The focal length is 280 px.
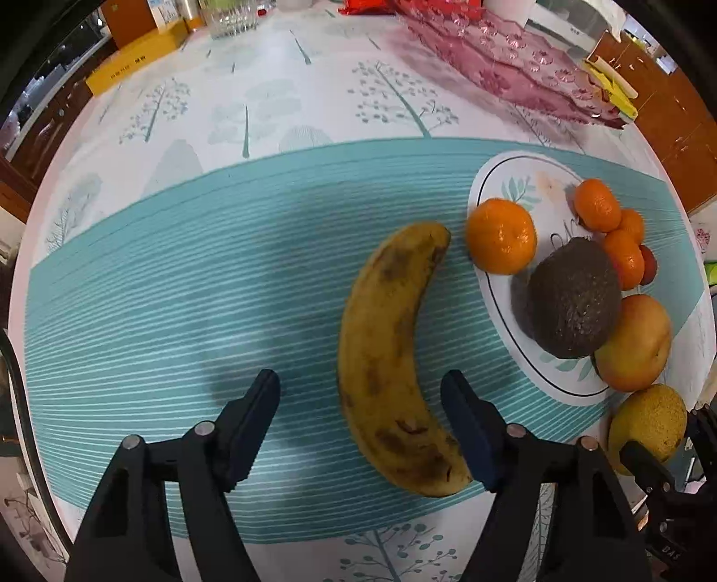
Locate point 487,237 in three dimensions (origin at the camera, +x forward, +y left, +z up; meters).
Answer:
(0.120, -0.063, 0.032)

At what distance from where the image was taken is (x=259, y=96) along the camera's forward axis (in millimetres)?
174

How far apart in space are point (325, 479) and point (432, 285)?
4.51 inches

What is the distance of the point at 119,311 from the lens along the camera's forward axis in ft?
0.416

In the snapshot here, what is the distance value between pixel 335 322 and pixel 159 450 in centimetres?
9.7

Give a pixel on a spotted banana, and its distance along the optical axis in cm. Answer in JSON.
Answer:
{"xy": [395, 353], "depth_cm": 10.3}

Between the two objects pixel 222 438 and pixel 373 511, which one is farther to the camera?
pixel 373 511

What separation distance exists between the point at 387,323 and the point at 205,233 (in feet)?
0.387

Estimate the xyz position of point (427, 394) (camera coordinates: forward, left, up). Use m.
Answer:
(0.129, -0.035, -0.045)

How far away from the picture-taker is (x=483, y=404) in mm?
83

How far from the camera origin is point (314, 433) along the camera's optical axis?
0.398 feet

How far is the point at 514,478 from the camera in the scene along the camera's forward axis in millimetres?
51

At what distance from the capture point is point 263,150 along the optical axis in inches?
6.20

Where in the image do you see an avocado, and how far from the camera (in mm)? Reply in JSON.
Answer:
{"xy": [573, 297], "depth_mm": 95}

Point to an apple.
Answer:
(636,342)

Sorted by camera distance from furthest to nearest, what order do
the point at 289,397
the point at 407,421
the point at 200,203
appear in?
1. the point at 200,203
2. the point at 289,397
3. the point at 407,421

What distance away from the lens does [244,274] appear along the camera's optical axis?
137 millimetres

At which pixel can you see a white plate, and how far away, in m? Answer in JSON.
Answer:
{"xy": [506, 188], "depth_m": 0.163}

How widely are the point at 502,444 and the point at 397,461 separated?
4.5 cm

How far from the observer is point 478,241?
0.125m

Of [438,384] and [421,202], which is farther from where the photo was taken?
[421,202]
